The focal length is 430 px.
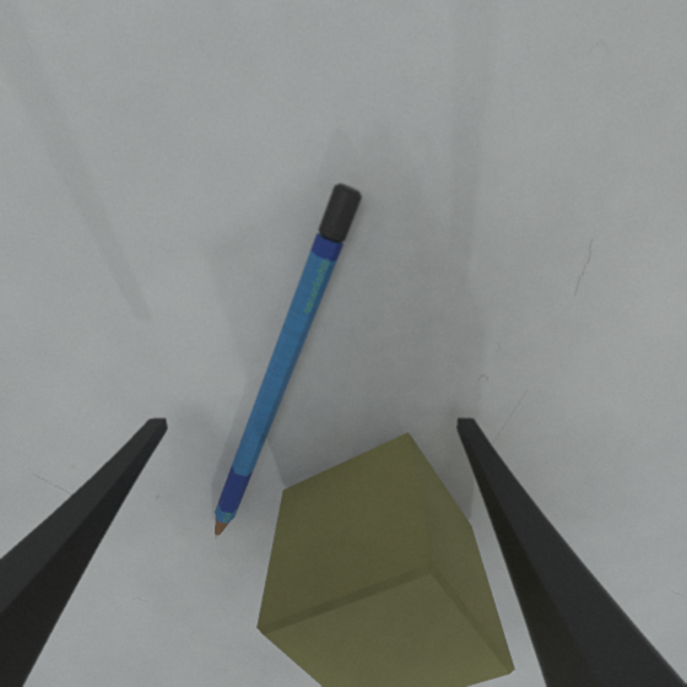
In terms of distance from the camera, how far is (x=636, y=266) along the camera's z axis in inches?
4.56

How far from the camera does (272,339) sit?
5.01 inches

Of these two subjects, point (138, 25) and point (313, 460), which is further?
point (313, 460)

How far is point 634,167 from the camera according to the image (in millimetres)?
105

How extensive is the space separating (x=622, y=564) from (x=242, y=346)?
0.168 metres

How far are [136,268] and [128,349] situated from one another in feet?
0.086

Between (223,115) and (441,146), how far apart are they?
52mm

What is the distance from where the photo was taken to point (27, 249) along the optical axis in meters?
0.117

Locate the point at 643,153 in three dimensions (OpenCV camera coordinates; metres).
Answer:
(0.072, -0.046, 0.104)

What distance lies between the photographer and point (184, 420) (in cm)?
14.1

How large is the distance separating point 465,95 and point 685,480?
147 millimetres

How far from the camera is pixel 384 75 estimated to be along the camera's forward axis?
0.319ft

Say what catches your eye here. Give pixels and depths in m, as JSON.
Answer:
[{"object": "pencil", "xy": [288, 345], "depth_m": 0.120}, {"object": "block", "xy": [380, 578], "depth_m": 0.102}]

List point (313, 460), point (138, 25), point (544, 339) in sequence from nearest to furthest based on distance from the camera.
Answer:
point (138, 25), point (544, 339), point (313, 460)

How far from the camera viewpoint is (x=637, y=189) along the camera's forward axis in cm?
10.7

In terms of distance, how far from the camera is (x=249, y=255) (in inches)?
4.58

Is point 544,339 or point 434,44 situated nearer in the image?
point 434,44

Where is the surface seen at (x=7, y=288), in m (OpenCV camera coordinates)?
(-0.095, -0.015, 0.122)
